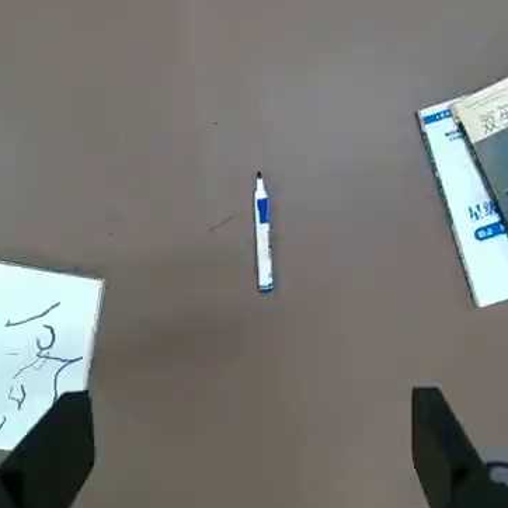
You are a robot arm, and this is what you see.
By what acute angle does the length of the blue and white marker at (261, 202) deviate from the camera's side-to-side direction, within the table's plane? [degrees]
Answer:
87
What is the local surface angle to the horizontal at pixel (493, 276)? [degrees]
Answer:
2
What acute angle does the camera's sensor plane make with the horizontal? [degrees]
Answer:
8
